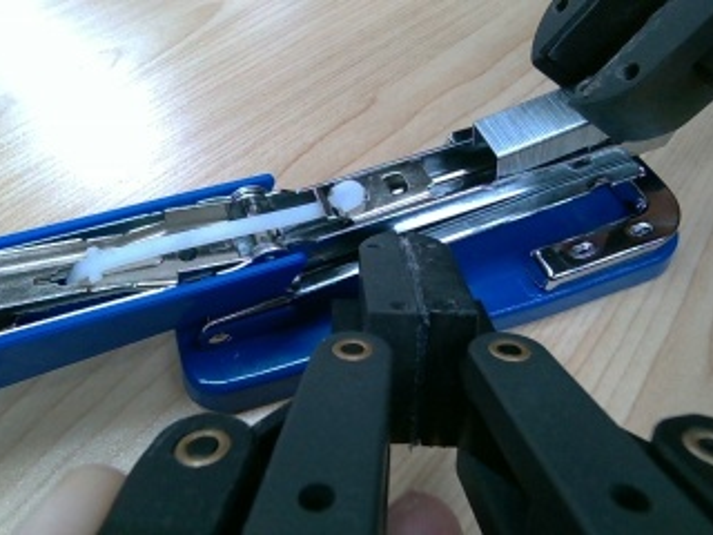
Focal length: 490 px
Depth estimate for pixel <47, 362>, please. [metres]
Close to 0.091 metres.
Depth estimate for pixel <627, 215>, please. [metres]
Close to 0.126 metres.
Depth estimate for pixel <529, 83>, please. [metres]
Close to 0.182 metres.
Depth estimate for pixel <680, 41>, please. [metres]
Close to 0.084 metres.
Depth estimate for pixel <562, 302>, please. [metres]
Close to 0.121 metres.
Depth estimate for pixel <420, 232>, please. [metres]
Close to 0.108 metres.
